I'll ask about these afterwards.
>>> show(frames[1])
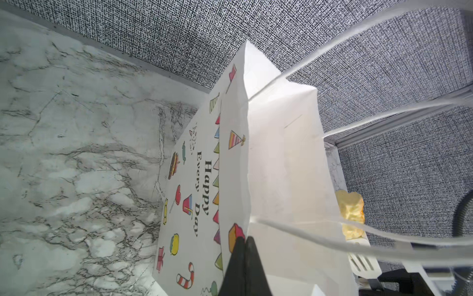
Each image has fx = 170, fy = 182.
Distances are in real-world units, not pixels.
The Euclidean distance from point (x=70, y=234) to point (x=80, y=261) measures 4 cm.
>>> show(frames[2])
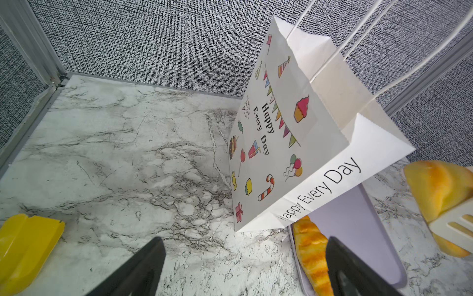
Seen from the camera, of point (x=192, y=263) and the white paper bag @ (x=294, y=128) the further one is point (x=192, y=263).
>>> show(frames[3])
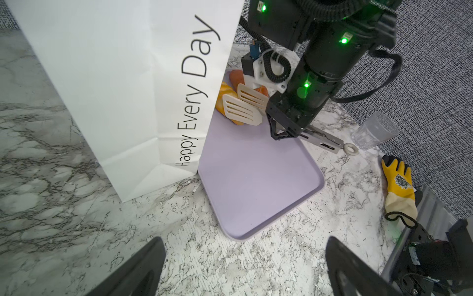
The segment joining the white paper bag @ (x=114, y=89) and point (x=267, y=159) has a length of 29 cm.
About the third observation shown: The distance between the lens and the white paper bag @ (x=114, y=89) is 11 cm.
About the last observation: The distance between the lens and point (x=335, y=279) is 7 cm.
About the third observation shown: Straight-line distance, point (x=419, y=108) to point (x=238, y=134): 60 cm.
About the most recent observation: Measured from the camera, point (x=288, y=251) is 28 cm away.
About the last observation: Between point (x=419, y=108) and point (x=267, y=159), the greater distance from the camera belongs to point (x=419, y=108).
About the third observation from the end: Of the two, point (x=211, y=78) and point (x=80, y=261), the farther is point (x=211, y=78).
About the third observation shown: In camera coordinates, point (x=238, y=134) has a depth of 37 cm.
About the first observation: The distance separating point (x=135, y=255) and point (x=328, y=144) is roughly 77 cm.
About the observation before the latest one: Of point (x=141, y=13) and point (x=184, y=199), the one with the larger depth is point (x=141, y=13).
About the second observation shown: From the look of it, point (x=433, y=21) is 49 cm from the camera.
